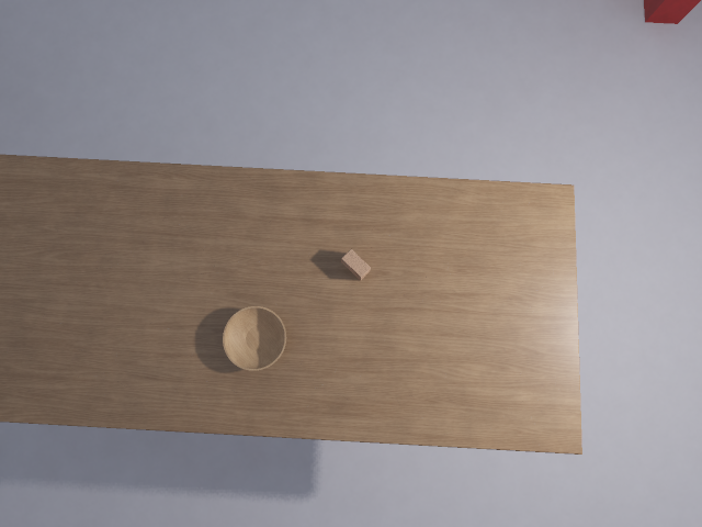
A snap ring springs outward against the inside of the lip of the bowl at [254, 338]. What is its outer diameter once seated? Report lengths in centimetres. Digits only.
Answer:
13
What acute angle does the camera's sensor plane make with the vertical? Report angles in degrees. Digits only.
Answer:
80
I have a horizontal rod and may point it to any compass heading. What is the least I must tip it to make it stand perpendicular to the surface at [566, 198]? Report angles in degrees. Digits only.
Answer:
90
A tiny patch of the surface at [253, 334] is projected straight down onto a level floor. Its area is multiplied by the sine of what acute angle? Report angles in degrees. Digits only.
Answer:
89
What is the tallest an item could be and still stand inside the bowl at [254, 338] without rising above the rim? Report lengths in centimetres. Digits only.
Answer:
4
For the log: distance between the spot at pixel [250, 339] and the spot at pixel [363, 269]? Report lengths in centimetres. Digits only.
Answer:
31
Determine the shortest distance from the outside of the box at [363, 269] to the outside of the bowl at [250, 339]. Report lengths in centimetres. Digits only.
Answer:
19
